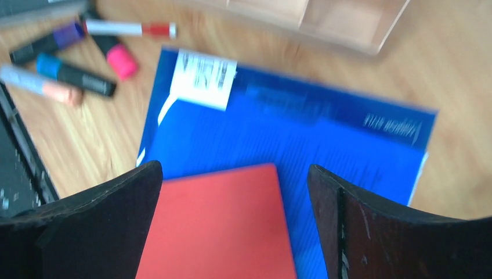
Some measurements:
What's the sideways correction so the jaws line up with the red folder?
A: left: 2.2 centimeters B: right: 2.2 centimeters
A
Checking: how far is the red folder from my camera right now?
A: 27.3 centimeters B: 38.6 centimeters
A
